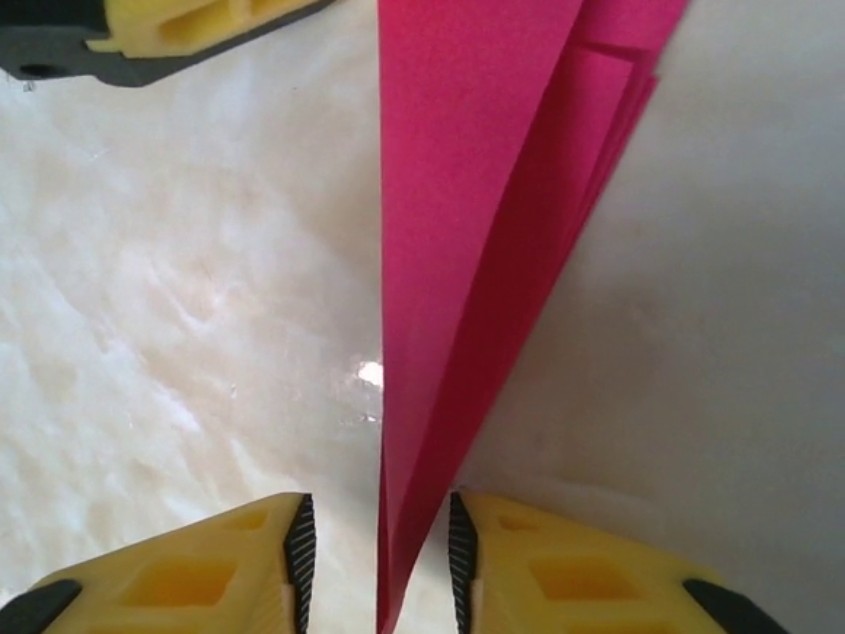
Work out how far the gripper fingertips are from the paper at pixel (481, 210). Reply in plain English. The paper at pixel (481, 210) lies roughly 5.2cm from the fingertips.
